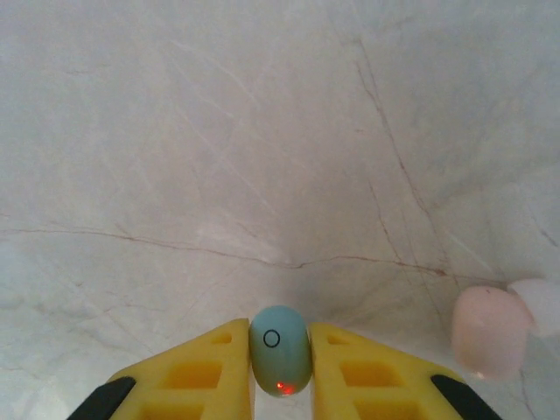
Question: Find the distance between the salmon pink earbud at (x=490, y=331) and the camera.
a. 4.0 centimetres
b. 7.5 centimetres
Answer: b

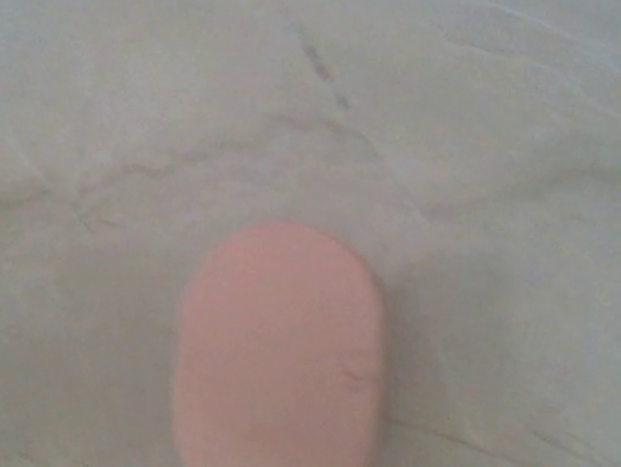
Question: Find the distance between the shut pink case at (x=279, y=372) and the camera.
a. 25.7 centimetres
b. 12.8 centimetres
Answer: b

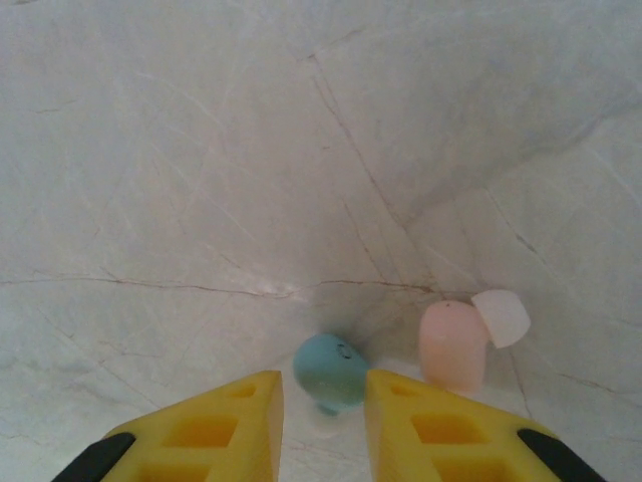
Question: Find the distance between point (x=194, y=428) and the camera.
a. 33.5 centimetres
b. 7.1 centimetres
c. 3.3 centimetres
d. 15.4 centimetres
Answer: b

